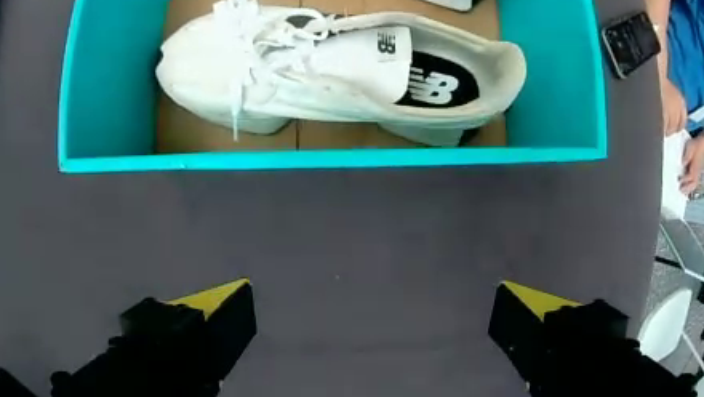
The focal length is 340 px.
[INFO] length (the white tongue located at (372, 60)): 2.5 inches.
